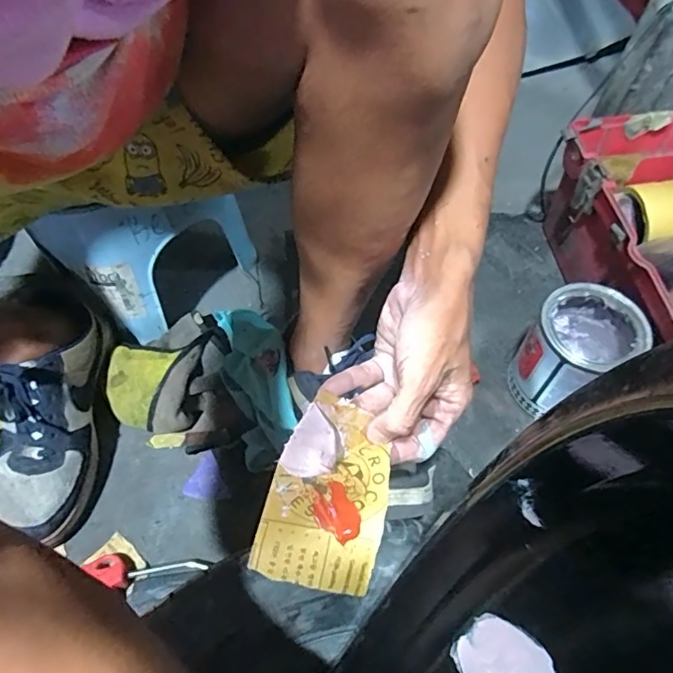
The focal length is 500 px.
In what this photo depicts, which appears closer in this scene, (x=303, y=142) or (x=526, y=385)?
(x=303, y=142)

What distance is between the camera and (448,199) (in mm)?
342

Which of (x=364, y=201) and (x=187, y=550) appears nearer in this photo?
(x=364, y=201)

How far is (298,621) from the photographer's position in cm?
35.9

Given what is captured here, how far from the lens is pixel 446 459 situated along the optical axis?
0.529 metres

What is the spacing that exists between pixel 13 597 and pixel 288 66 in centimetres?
28.7

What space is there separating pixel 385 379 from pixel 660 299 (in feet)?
0.987

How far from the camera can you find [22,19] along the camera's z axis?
0.440 ft

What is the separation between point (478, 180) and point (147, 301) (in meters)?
0.410

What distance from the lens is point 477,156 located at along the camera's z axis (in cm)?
34.1

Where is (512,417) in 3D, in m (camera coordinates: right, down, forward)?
(0.205, 0.094, 0.584)

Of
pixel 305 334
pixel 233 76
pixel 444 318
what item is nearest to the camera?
pixel 233 76

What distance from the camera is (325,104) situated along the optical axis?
25.3cm

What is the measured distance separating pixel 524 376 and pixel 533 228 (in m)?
0.289

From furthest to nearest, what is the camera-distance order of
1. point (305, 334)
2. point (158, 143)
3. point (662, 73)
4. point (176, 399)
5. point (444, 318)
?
point (662, 73), point (176, 399), point (305, 334), point (158, 143), point (444, 318)

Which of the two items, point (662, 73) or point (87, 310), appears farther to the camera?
point (662, 73)

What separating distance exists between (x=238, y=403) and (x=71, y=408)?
168 mm

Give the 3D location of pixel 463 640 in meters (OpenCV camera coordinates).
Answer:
(0.077, 0.184, 0.307)

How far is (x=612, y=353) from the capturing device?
0.568 meters

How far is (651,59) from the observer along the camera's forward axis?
63.0cm

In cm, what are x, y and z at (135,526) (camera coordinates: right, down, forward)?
(-20.7, 19.6, 52.9)

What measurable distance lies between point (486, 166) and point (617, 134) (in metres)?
0.402

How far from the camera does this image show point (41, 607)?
0.245 meters
